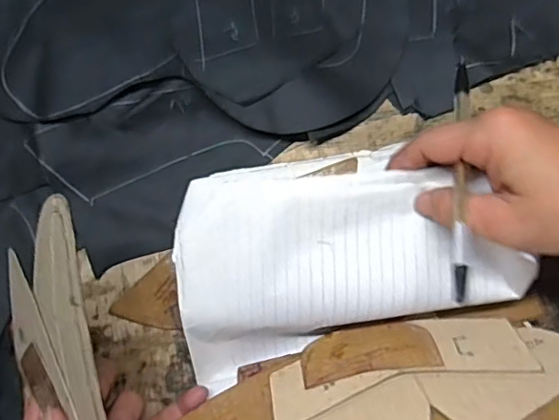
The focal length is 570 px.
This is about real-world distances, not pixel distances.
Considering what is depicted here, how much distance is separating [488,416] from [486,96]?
21.5cm

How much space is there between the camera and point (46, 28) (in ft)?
1.30

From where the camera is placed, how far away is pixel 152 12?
38.5 centimetres

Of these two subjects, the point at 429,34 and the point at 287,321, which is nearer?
the point at 287,321

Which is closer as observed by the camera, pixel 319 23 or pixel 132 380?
pixel 132 380

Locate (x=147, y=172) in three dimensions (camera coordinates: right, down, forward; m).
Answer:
(-0.090, -0.026, 0.388)

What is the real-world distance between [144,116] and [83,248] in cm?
9.8

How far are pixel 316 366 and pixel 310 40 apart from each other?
8.49 inches

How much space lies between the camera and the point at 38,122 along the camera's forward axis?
395 millimetres

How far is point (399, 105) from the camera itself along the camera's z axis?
394 millimetres

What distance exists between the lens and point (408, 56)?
1.291 ft

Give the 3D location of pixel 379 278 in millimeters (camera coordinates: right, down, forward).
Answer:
(55, 37, 311)

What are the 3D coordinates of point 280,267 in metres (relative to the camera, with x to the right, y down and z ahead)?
(0.001, 0.031, 0.303)

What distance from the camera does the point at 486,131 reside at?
10.36 inches

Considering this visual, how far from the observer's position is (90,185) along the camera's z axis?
1.262 feet

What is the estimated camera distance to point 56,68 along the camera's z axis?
39.5cm

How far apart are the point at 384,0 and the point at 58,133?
0.25 metres

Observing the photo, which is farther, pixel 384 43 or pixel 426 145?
pixel 384 43

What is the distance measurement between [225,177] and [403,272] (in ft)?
0.45

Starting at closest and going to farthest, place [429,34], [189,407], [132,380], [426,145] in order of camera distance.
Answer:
[426,145]
[189,407]
[132,380]
[429,34]

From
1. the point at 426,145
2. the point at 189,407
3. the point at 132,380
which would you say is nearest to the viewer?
the point at 426,145

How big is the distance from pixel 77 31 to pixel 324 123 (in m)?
0.18

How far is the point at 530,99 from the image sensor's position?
393 mm
